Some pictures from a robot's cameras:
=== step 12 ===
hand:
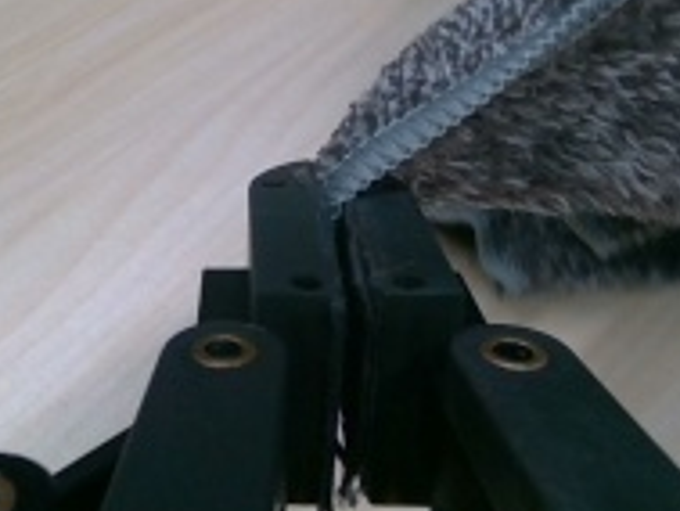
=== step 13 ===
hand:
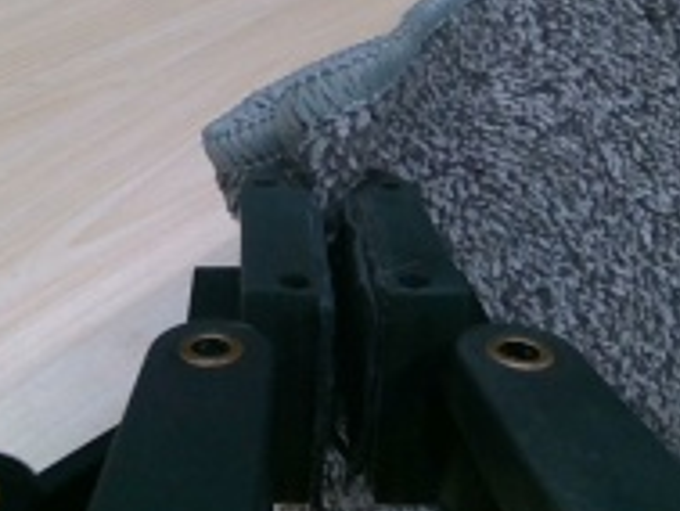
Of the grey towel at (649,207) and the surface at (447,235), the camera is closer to the surface at (447,235).
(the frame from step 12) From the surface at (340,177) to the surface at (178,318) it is 5.6 in.
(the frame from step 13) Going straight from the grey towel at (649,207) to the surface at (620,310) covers 1.0 in.
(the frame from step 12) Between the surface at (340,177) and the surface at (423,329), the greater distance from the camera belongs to the surface at (340,177).
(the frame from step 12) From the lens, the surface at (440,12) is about 12.0 in away.
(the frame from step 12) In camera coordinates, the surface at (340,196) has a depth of 4.1 in.
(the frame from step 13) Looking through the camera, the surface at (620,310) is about 4.8 in away.
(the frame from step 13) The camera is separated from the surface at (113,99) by 11.5 in.
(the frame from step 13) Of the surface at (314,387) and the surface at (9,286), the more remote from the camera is the surface at (9,286).
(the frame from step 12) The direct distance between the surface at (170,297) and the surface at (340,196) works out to 5.7 in.
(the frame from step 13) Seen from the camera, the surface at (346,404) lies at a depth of 3.5 in.
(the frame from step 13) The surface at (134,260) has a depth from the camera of 10.0 in.
